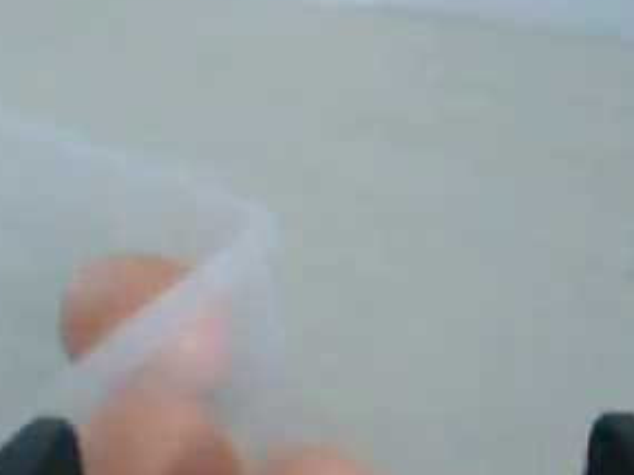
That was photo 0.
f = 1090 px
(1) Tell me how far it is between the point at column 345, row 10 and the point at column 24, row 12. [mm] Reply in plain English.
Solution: The vector from the point at column 345, row 10 to the point at column 24, row 12 has a length of 234 mm.
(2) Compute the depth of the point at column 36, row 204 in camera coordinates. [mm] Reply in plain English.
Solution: Measured from the camera, the point at column 36, row 204 is 433 mm away.
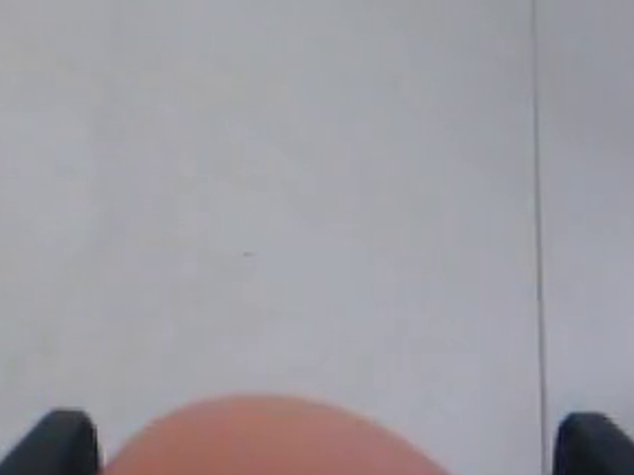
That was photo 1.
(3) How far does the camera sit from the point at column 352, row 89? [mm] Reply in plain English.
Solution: The estimated depth of the point at column 352, row 89 from the camera is 418 mm.
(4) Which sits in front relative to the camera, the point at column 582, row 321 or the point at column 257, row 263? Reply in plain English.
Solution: Of the point at column 582, row 321 and the point at column 257, row 263, the one in front from the camera's view is the point at column 257, row 263.
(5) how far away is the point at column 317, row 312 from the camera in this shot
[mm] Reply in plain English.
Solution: The range from the camera to the point at column 317, row 312 is 378 mm.
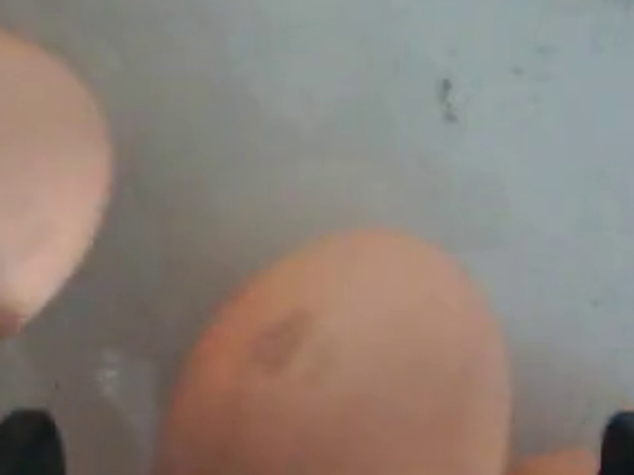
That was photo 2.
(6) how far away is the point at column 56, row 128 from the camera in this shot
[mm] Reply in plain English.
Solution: In camera coordinates, the point at column 56, row 128 has a depth of 115 mm.
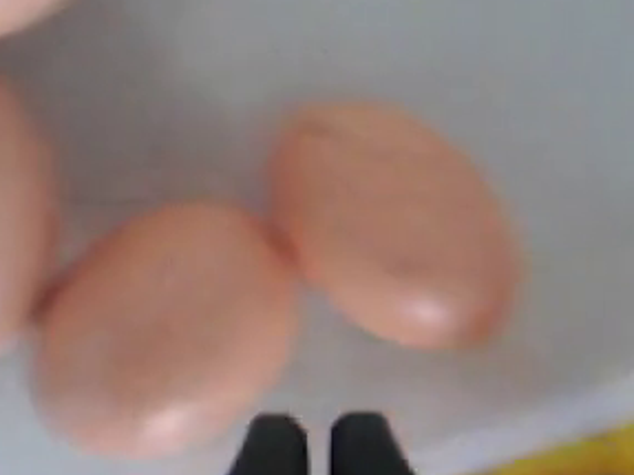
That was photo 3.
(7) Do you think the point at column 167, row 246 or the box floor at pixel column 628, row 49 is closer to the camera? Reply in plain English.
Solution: Checking the point at column 167, row 246 against the box floor at pixel column 628, row 49, the one with less depth is the point at column 167, row 246.
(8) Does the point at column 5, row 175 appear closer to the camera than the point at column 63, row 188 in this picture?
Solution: Yes.
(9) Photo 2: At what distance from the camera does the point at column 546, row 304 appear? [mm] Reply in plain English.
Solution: The point at column 546, row 304 has a depth from the camera of 160 mm.
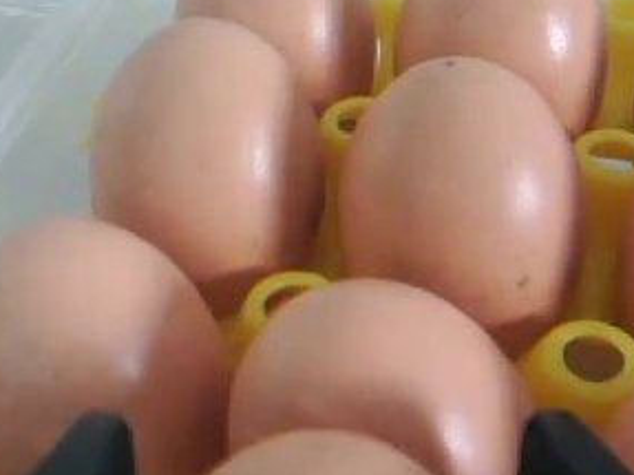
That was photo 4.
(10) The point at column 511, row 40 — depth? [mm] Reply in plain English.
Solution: The z-distance from the camera to the point at column 511, row 40 is 199 mm.
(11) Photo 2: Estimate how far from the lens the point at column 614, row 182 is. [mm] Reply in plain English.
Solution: Along the camera's viewing axis, the point at column 614, row 182 is 157 mm out.
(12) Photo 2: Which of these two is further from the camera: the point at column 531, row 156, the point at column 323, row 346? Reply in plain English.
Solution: Of the point at column 531, row 156 and the point at column 323, row 346, the one with the larger depth is the point at column 531, row 156.
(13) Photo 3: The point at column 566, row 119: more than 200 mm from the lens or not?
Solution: Yes.
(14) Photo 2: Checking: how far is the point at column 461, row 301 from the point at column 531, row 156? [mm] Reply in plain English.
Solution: The point at column 531, row 156 lies at a distance from the point at column 461, row 301 of about 31 mm.
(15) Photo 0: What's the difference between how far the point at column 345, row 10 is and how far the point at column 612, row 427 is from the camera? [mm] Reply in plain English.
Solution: With the point at column 612, row 427 set to zero depth, the point at column 345, row 10 sits at 458 mm.
